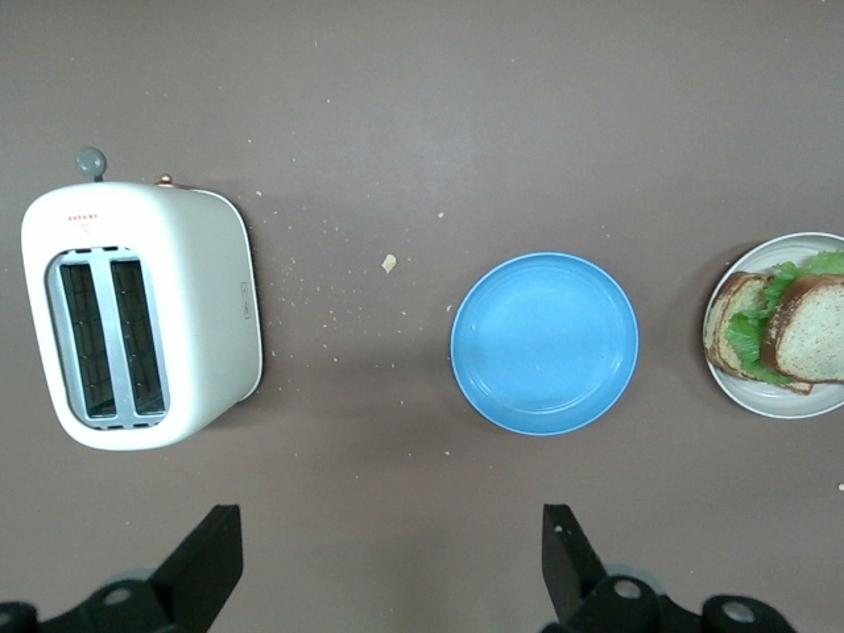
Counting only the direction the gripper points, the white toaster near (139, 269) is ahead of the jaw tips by 272mm.
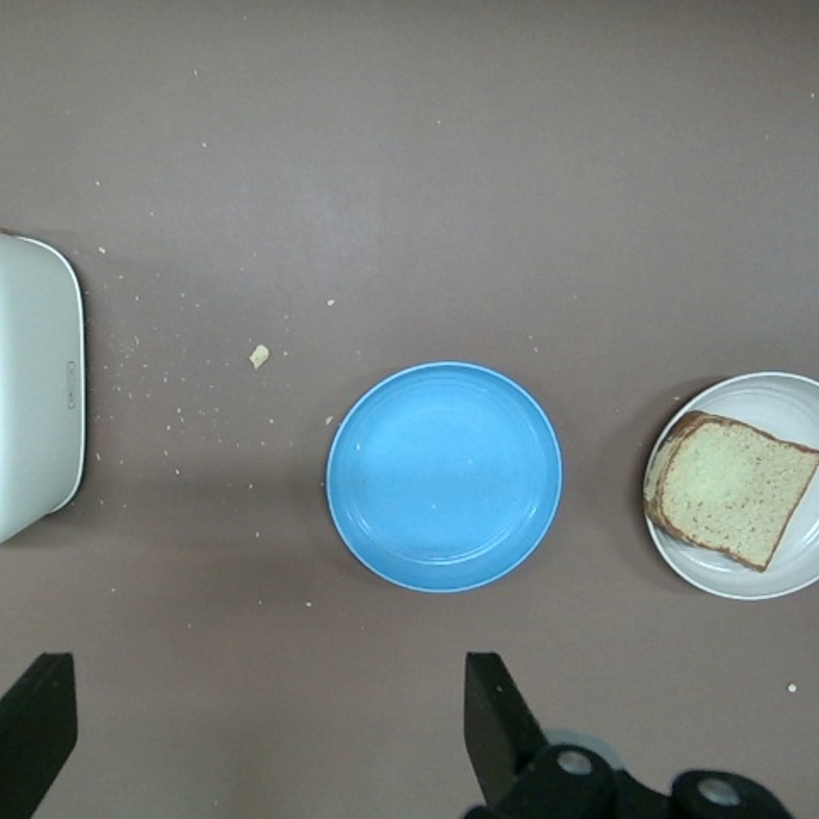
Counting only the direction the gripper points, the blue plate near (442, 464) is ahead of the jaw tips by 407mm.
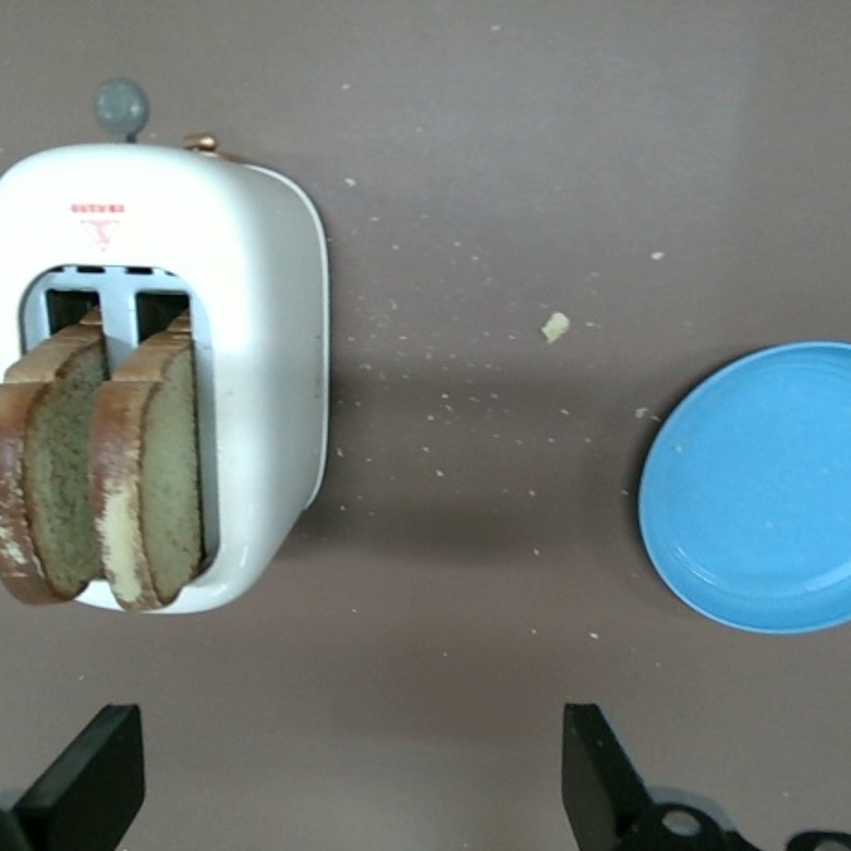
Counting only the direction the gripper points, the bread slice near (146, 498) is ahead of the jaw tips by 109mm.
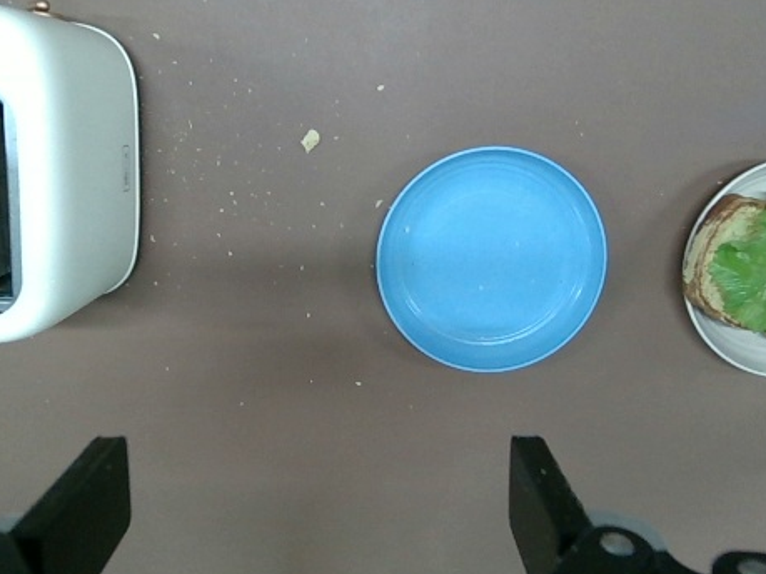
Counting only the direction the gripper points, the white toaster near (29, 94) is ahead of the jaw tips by 247mm.
